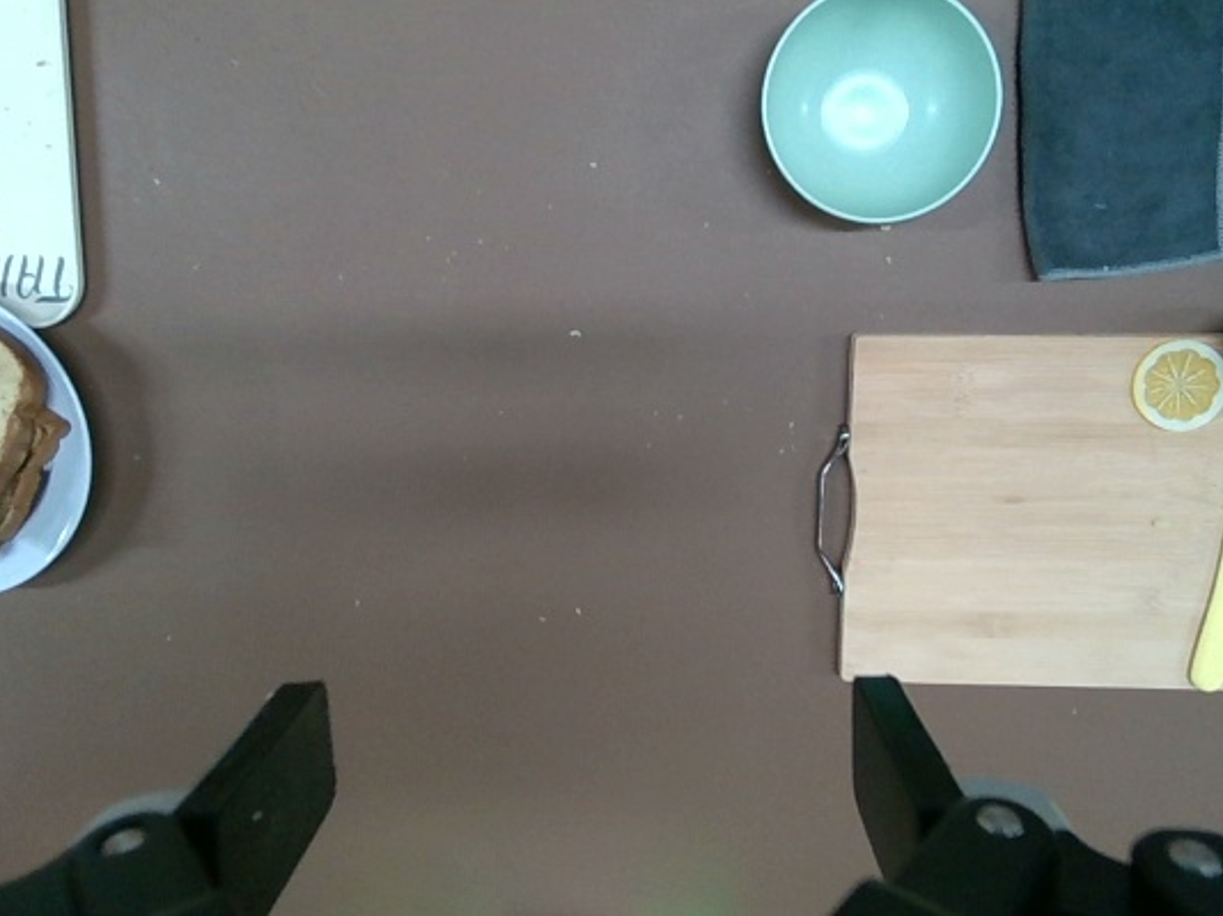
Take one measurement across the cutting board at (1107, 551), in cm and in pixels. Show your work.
True span ≈ 23.8 cm
Opposite edges: (1104, 685), (1113, 336)
Span in the image = sqrt((1113 - 1104)^2 + (685 - 336)^2) = 349 px
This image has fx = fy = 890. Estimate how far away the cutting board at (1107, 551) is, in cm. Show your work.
Depth = focal length * true span / span in the image = 890 * 23.8 / 349 = 60.7 cm
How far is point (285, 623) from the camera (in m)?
0.630
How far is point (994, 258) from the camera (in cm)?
56.1
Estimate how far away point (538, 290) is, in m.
0.579
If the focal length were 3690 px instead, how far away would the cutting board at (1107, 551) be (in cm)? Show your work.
Depth = focal length * true span / span in the image = 3690 * 23.8 / 349 = 251.6 cm
